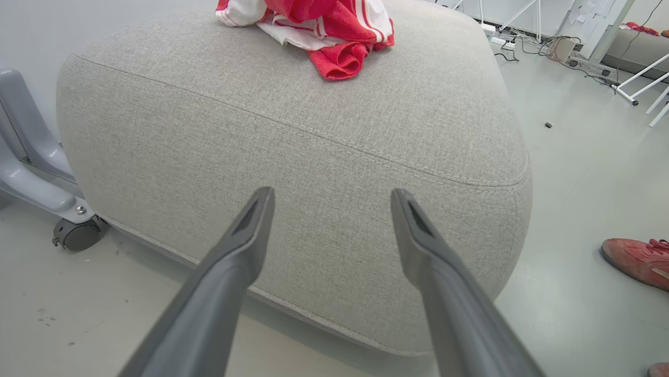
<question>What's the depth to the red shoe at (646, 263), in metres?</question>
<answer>0.645 m.</answer>
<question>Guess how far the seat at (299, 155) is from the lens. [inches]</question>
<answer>9.5 in.</answer>
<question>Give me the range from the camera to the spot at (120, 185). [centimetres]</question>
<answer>31.8 cm.</answer>
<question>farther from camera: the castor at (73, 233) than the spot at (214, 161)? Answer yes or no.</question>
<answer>Yes.</answer>
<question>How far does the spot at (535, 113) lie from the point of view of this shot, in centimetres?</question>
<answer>132.8 cm.</answer>
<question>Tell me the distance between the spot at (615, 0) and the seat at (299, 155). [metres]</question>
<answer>2.909 m.</answer>
